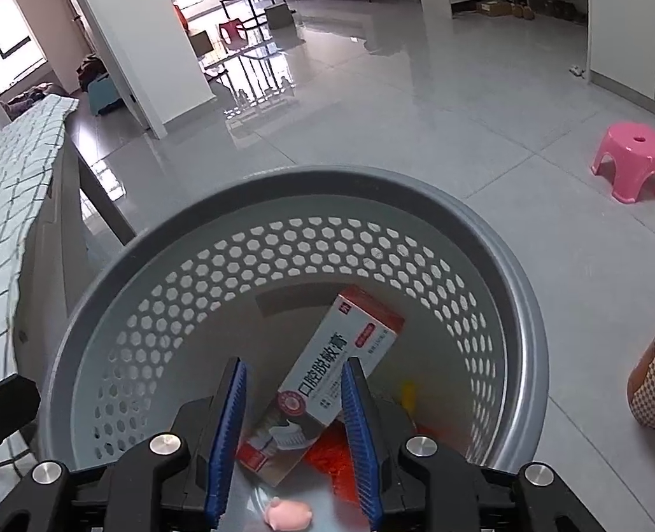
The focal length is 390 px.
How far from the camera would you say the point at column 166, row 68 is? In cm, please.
199 cm

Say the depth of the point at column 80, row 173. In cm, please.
98 cm

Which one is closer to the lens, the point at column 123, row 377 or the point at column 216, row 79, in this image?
the point at column 123, row 377

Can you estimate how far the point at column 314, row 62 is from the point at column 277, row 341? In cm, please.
262 cm

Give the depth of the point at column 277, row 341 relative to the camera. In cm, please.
35 cm

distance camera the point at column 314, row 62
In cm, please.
250 cm

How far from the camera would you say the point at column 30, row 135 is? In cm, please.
54 cm

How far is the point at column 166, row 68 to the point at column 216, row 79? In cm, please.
83 cm

